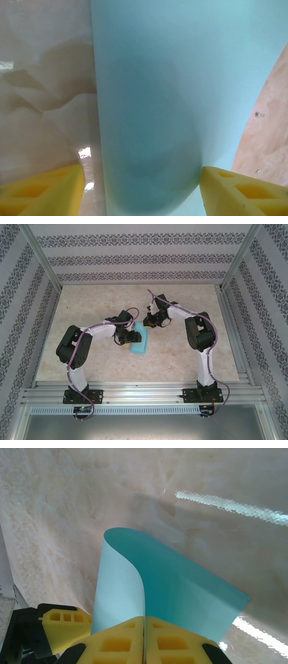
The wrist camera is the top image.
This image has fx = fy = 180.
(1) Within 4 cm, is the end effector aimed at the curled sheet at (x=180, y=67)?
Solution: No.
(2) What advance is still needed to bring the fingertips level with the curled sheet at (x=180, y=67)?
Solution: 33 mm.
